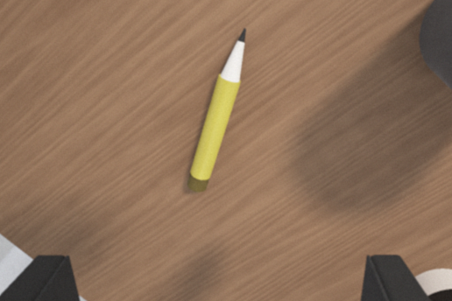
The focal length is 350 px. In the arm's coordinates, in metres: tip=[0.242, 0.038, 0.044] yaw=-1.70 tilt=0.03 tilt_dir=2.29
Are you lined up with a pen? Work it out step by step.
Pen: pixel (216, 119)
Spot straight below the gripper: (239, 136)
Gap right in the image ≈ -0.010 m
Gap up in the image ≈ 0.014 m
Image right, in the arm's axes = (cos(yaw), sin(yaw)) = (cos(-1.70), sin(-1.70)) = (-0.129, -0.992)
Image up, in the arm's axes = (-sin(yaw), cos(yaw)) = (0.992, -0.129)
Move = gap right × image right + gap up × image up = -0.010 × (-0.129, -0.992) + 0.014 × (0.992, -0.129) = (0.015, 0.008) m
Goal = tip + move = (0.242, 0.038) + (0.015, 0.008) = (0.257, 0.046) m
Distance to move = √(0.015² + 0.008²) = 0.017 m
Lined up (within 0.02 m)? 0.017 < 0.02, so yes
